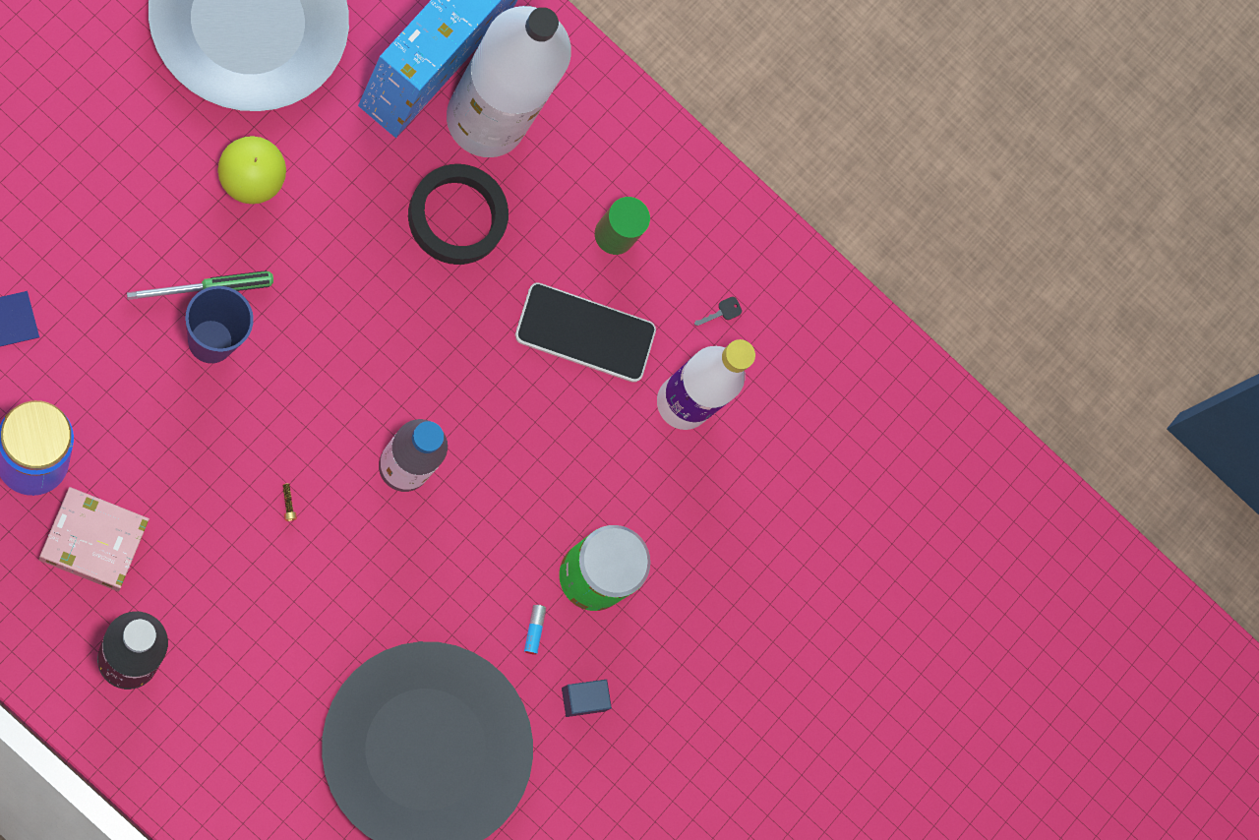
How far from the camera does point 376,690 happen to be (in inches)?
114.68

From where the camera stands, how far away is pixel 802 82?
395.8cm

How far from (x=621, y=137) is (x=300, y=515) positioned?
54.7 centimetres

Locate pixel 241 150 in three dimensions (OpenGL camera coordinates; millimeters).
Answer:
(-399, 277, -2942)

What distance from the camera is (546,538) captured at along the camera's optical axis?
2996 millimetres

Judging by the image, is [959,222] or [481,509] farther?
[959,222]

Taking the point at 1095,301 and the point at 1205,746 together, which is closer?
the point at 1205,746

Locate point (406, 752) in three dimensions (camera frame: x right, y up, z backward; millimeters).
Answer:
(-227, -339, -2913)

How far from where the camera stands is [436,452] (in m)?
2.847

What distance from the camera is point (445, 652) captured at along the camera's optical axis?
2.928 meters

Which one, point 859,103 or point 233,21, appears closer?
point 233,21

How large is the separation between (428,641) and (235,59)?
65.0cm

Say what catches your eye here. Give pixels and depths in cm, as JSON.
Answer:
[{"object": "bolt", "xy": [288, 504], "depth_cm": 293.2}, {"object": "cup", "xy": [217, 323], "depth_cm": 295.8}]

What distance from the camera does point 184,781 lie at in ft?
9.386

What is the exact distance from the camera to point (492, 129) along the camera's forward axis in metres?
2.973

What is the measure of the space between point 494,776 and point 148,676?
0.375m

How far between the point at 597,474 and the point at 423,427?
0.266 metres

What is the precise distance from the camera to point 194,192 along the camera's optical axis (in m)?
2.985
